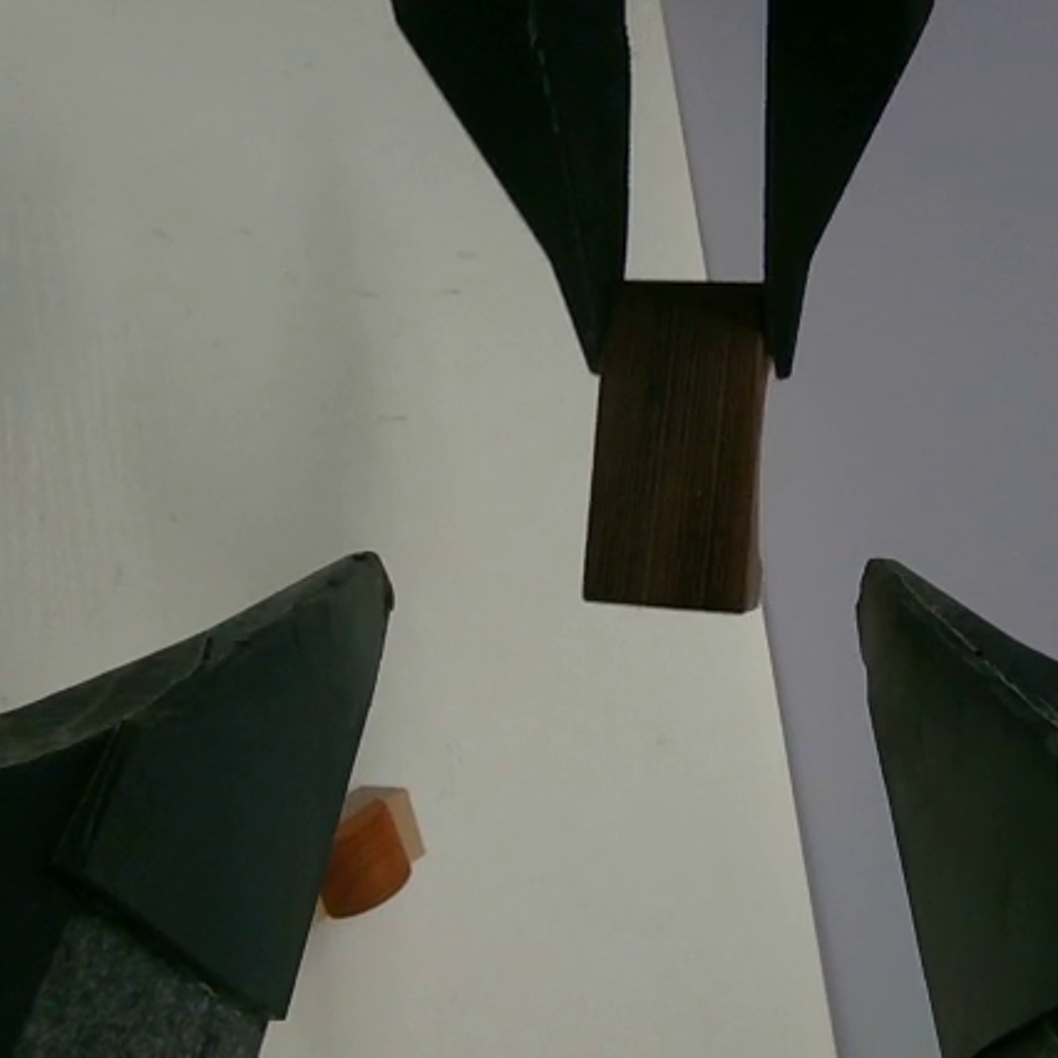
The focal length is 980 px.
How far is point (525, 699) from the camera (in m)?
0.521
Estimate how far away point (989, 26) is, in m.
0.639
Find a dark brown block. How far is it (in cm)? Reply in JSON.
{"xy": [681, 465], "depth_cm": 17.7}
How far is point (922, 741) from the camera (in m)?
0.111
